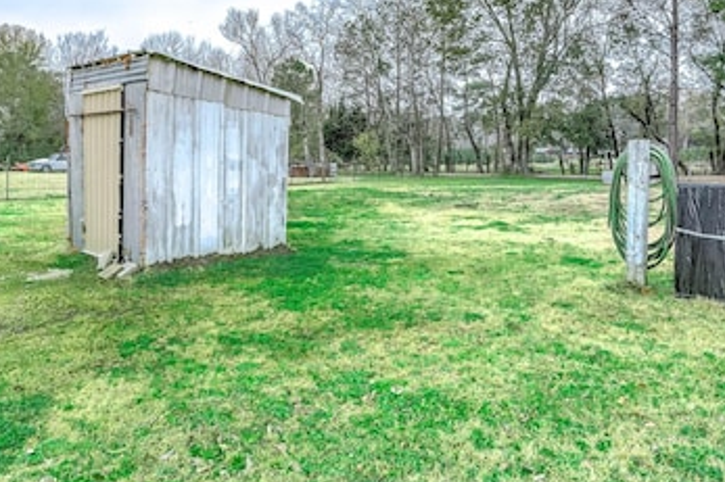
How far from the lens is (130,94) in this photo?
5738 mm

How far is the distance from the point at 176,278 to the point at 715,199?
205 inches

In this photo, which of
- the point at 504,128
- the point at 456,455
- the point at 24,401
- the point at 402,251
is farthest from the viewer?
the point at 504,128

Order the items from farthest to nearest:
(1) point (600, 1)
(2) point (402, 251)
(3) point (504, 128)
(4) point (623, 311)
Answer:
(3) point (504, 128) → (1) point (600, 1) → (2) point (402, 251) → (4) point (623, 311)

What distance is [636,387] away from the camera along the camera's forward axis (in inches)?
125

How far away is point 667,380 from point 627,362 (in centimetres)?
30

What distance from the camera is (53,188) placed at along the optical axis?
58.7 feet

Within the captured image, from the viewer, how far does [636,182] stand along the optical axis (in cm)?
501

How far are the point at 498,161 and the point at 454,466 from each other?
31.6 meters

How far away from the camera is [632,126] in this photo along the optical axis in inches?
1262

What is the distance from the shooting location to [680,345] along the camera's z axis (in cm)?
384

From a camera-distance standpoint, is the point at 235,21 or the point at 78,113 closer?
the point at 78,113

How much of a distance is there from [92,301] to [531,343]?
376cm

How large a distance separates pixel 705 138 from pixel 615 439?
3648 centimetres

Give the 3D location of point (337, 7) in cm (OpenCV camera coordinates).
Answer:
(-153, -1444, 3036)

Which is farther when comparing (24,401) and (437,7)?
(437,7)

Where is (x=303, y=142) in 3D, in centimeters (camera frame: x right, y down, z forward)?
(-385, -666, 3388)

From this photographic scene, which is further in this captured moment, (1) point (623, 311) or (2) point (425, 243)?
(2) point (425, 243)

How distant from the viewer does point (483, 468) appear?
2361 millimetres

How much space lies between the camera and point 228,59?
36366 millimetres

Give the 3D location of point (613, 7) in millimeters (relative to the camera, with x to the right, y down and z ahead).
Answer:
(12579, -11838, 25012)

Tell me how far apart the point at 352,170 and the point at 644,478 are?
35.1 m

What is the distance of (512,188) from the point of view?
19.5 m
